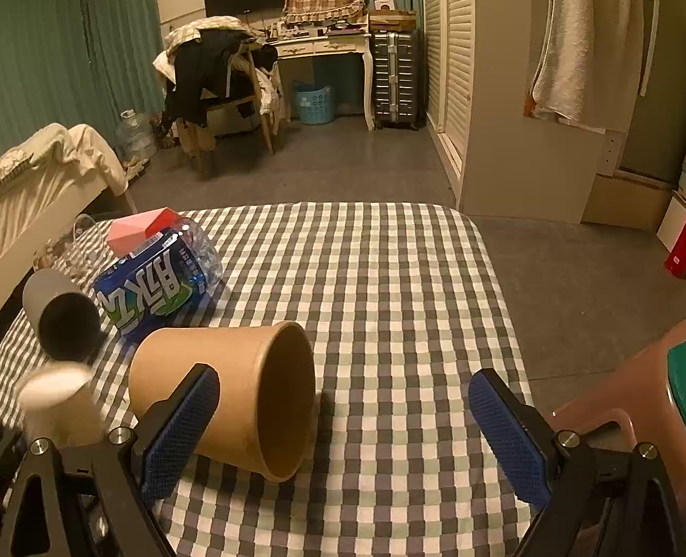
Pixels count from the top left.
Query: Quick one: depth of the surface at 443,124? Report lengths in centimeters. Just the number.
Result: 168.4
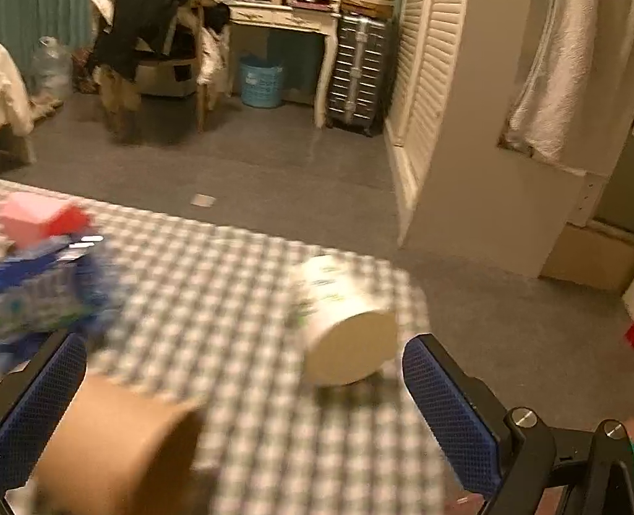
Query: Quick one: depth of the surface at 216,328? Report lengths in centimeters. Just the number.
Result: 28.9
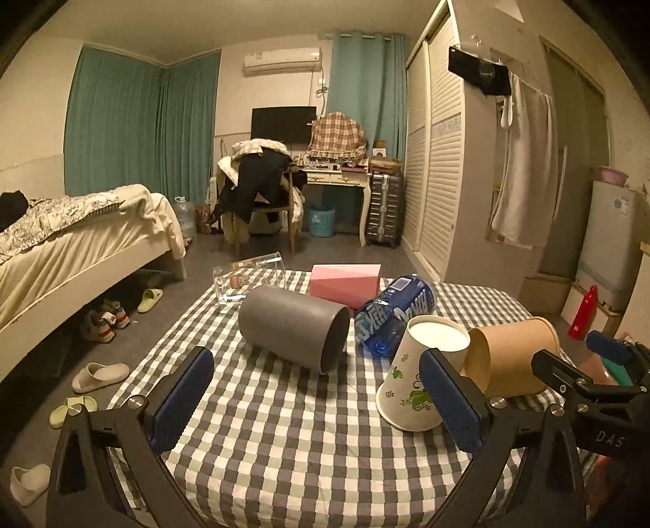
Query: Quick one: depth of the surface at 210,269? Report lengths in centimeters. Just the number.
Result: 173.6
